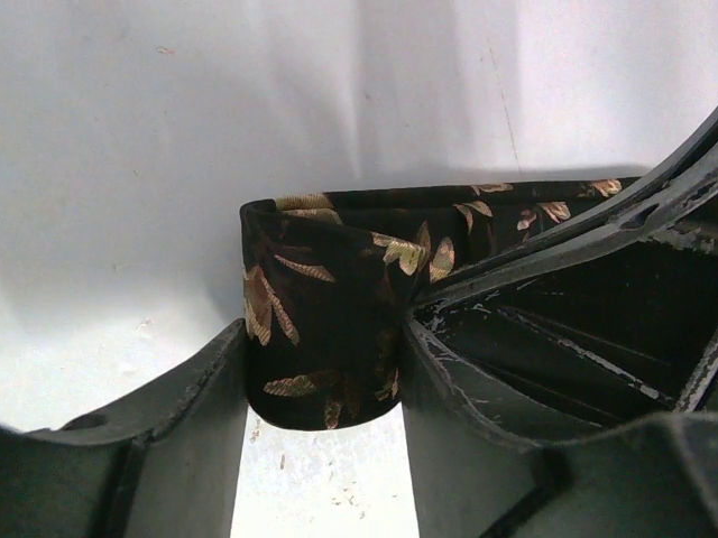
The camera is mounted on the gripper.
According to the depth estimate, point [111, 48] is 5.2 inches from the camera.
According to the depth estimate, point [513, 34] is 8.3 inches from the camera.
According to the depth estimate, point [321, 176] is 6.8 inches from the camera.
